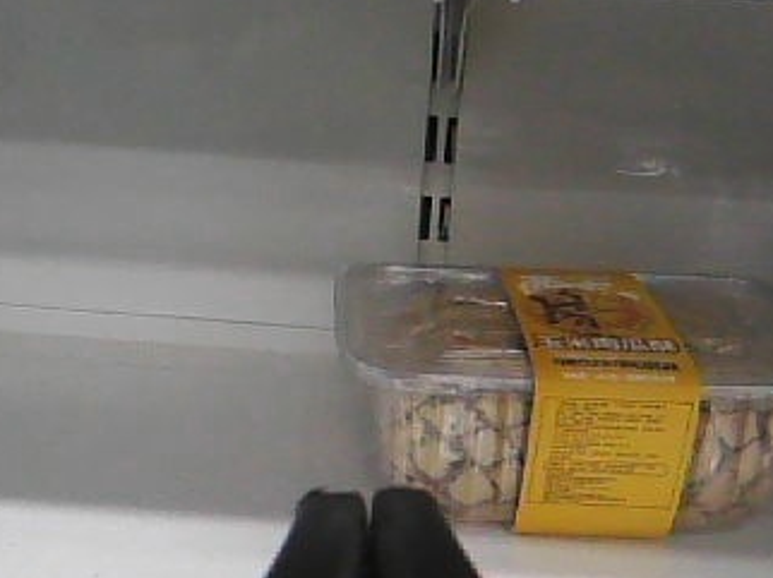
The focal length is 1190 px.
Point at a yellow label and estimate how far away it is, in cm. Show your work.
Position in the image: (615, 372)
Edge pixels: (533, 405), (700, 397)
Apparent span = √((700 − 533)² + (405 − 397)²) = 167 px
True span ≈ 7.2 cm
Distance from the camera = focal length × true span / apparent span = 1190 × 7.2 / 167 = 51.3 cm
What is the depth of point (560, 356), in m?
0.520
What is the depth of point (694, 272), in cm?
71.3
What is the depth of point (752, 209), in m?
0.697
